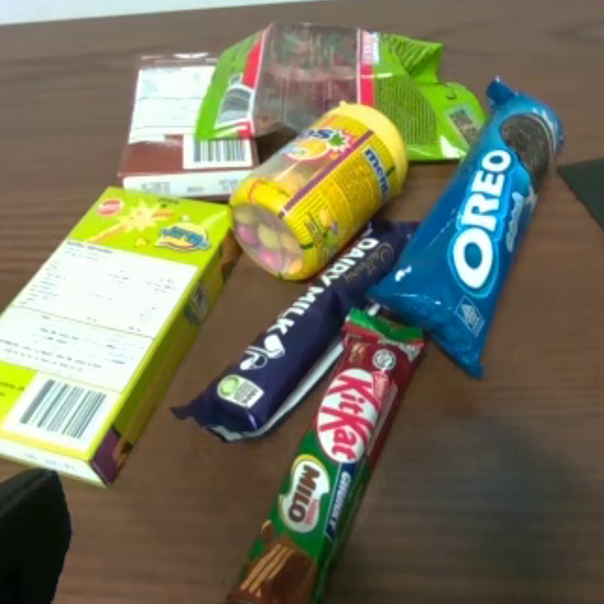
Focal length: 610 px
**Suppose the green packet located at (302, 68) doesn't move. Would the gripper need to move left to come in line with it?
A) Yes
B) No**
A) Yes

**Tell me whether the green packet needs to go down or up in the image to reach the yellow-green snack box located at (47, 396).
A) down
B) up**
A) down

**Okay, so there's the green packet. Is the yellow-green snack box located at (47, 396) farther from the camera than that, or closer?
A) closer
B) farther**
A) closer

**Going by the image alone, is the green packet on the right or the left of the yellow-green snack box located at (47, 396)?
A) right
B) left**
A) right

